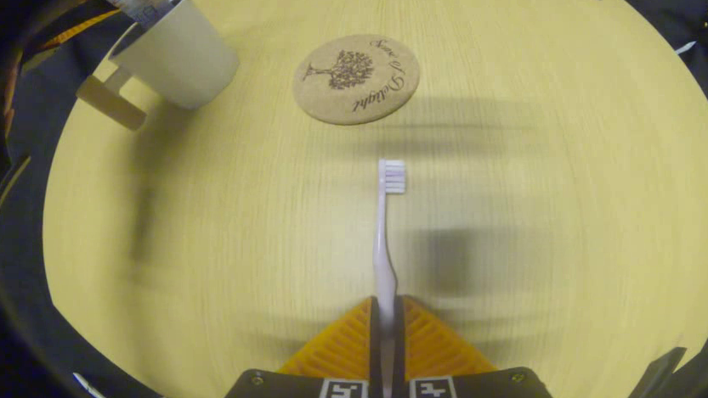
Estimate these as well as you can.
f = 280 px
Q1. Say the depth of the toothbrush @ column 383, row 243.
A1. around 15.4 centimetres

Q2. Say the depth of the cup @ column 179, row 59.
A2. around 14.2 centimetres

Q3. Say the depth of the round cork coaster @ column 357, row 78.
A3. around 17.5 centimetres

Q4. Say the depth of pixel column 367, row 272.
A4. around 15.4 centimetres

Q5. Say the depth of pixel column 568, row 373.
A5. around 10.8 centimetres

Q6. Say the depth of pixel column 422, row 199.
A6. around 15.6 centimetres

